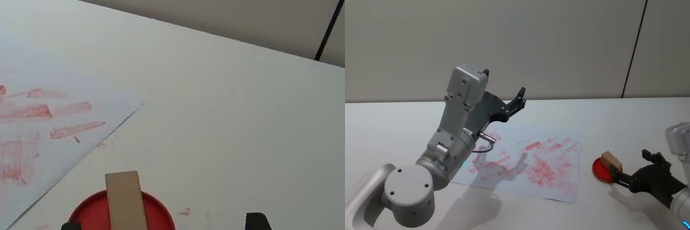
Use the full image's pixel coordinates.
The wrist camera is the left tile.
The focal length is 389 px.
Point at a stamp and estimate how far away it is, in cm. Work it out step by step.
Position in the image: (127, 221)
Endpoints: (111, 224), (146, 220)
Size in the image = √((146 − 111)² + (224 − 220)²) = 35 px
Actual size ≈ 1.8 cm
Distance = focal length × actual size / size in the image = 389 × 1.8 / 35 = 20.0 cm
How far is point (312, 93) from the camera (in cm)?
35.4
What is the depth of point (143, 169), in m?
0.271
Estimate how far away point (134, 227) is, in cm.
19.9
